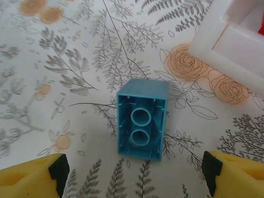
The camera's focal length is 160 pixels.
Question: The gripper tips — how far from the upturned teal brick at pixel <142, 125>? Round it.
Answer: About 2 cm from the upturned teal brick at pixel <142, 125>.

